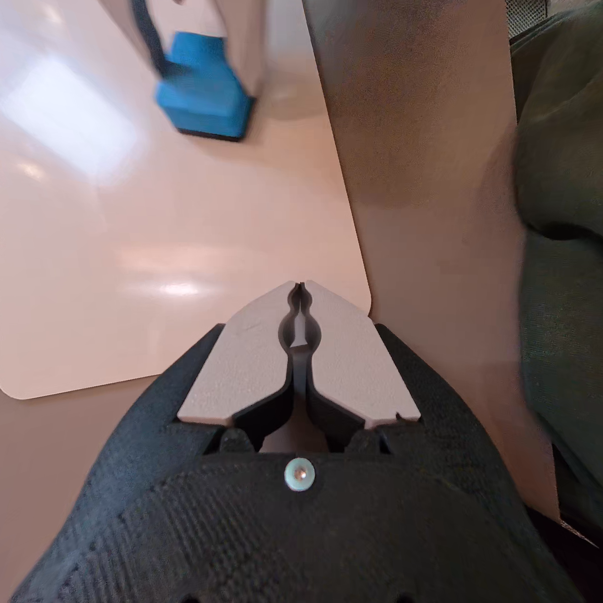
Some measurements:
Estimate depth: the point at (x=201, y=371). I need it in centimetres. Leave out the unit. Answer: 7.7
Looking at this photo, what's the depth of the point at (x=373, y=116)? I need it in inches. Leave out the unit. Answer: 6.3
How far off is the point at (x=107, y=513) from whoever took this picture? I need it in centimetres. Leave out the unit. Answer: 4.7
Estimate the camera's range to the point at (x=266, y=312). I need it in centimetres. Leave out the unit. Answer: 10.2
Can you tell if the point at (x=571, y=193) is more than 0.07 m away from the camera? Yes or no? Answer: yes
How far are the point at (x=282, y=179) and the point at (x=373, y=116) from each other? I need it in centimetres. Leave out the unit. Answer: 7.0
